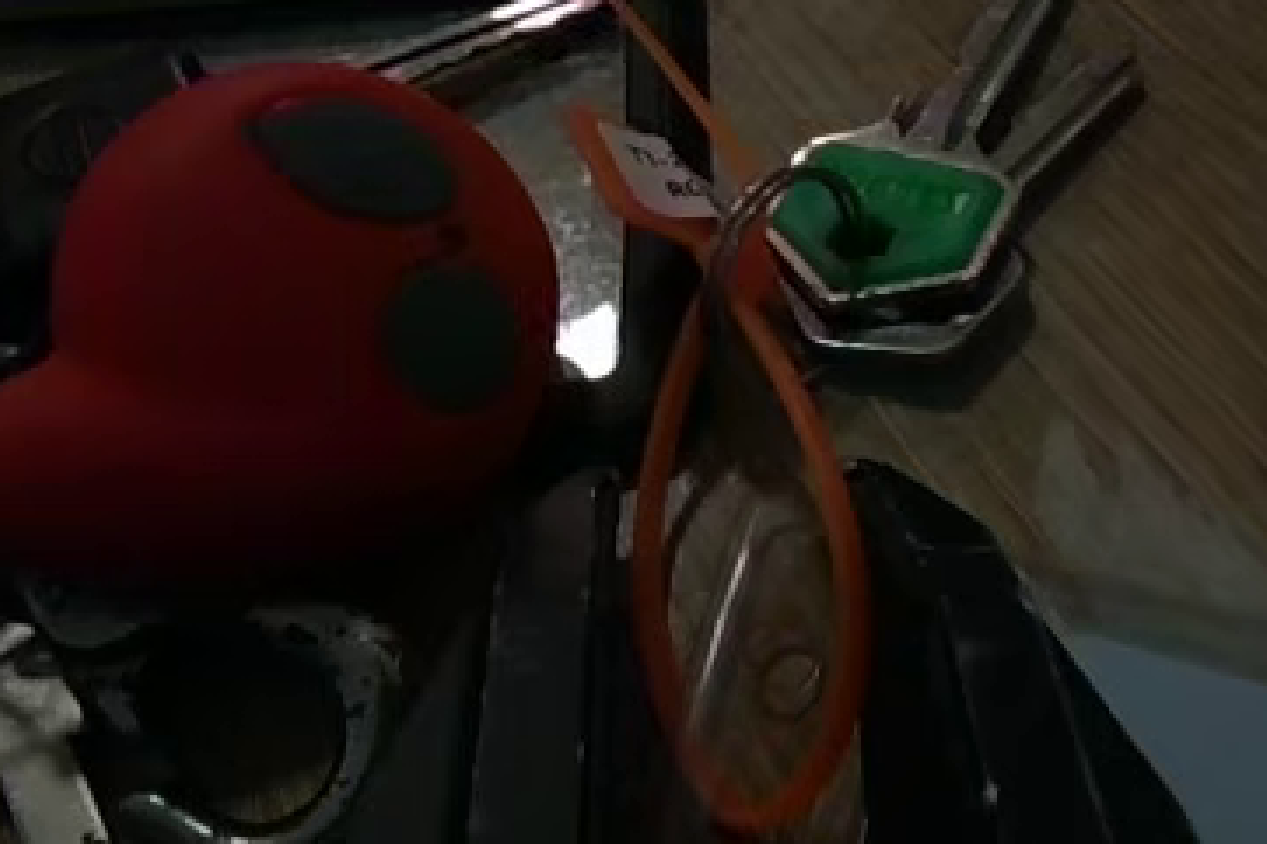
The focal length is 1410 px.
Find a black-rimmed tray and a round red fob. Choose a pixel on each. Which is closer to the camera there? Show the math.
Black-rimmed tray: at (208, 26), depth ≈ 16.5 cm
Round red fob: at (260, 323), depth ≈ 10.4 cm
Comparison: 10.4 < 16.5
Answer: round red fob
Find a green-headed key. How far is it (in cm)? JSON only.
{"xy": [901, 218], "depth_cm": 13.3}
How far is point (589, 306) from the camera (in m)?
0.134
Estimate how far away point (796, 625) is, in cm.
11.7
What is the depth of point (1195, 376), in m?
0.128
